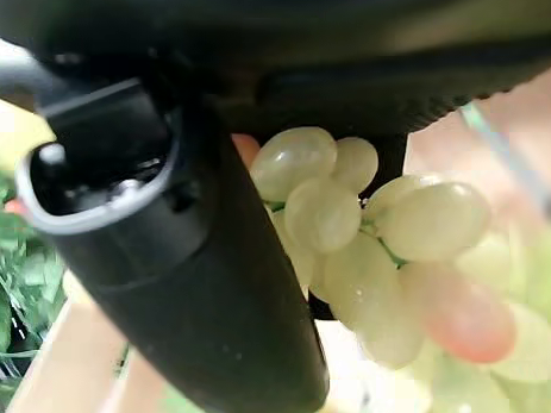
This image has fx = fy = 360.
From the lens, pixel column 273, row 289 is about 2.8 inches away.
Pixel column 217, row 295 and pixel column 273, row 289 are 0.5 inches apart.
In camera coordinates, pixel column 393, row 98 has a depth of 2.6 inches.
